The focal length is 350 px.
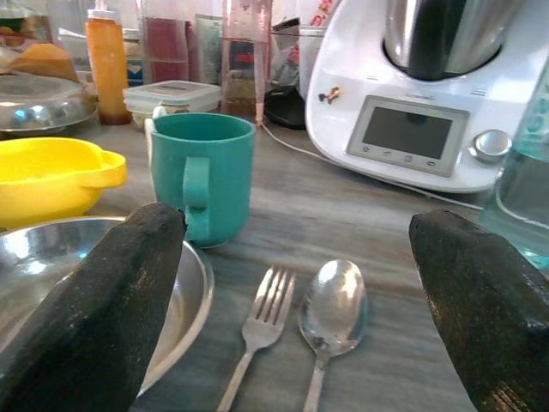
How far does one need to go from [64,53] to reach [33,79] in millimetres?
137

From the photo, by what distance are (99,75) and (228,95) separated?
0.20 metres

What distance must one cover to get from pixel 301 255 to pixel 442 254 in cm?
20.3

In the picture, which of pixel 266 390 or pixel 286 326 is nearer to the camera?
pixel 266 390

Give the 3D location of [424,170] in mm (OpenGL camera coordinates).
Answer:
(172, 35, -395)

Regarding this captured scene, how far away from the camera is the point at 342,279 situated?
219 millimetres

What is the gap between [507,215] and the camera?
0.29 meters

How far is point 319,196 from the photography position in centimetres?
39.3

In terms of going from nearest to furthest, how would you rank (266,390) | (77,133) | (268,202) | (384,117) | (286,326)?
(266,390), (286,326), (268,202), (384,117), (77,133)

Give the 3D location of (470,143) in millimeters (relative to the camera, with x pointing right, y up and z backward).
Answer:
(221, 64, -389)

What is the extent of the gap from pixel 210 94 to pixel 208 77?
19.2cm

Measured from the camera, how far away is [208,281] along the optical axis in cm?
20.3

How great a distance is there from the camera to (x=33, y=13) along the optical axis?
791 millimetres

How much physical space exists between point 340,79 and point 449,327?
1.439ft

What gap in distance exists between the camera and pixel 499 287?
0.06 metres

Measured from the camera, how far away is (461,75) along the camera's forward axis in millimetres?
425

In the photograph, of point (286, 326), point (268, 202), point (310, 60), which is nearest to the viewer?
point (286, 326)

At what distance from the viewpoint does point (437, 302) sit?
87mm

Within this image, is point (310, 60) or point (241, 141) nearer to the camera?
point (241, 141)

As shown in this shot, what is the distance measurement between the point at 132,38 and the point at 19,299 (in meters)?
0.63

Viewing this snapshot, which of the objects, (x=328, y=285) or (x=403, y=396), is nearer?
(x=403, y=396)

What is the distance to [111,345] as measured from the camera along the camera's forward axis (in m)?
0.06

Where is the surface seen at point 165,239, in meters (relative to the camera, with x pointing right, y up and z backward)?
(-0.026, -0.010, -0.086)
